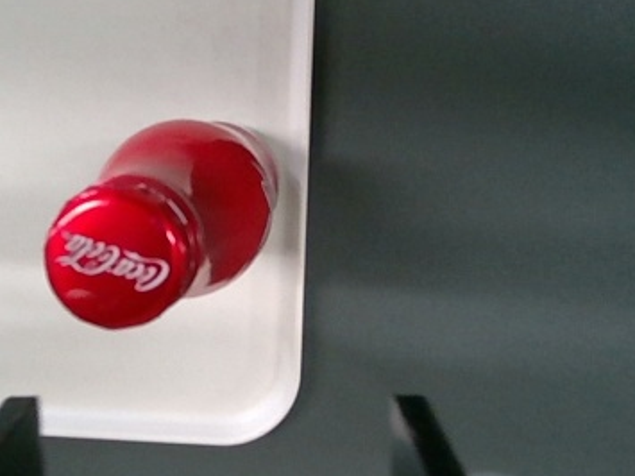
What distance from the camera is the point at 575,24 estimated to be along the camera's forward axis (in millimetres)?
307

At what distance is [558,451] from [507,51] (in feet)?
0.602

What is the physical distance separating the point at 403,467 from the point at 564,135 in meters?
0.225

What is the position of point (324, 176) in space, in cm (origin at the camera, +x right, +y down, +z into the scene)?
(0.3, -2.8, 30.9)

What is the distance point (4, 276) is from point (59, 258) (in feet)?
0.535

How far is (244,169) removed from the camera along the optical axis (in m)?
0.230

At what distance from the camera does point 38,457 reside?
0.140 metres

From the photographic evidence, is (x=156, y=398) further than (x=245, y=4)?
Yes

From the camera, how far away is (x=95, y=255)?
0.163 m

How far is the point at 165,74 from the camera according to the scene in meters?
0.297

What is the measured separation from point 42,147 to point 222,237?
5.43 inches

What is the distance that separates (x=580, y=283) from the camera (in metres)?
0.323

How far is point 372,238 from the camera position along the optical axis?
31.4 centimetres

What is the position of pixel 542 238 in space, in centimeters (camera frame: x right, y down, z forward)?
(10.0, 0.0, 31.9)

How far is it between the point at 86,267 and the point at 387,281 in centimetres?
17.7

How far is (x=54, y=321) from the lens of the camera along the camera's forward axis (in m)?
0.309

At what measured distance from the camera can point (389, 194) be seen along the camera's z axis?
0.312m

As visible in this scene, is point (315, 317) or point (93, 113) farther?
point (315, 317)

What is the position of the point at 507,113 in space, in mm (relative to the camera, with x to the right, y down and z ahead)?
(83, -55, 310)

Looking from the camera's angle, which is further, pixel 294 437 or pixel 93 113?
pixel 294 437

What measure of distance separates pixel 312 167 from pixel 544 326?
12.7 cm
